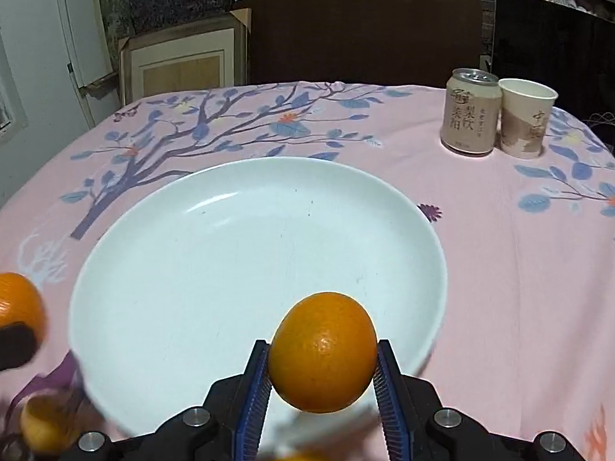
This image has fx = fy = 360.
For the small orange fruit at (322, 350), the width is 3 cm.
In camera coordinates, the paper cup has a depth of 32 cm.
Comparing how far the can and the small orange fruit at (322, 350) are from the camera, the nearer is the small orange fruit.
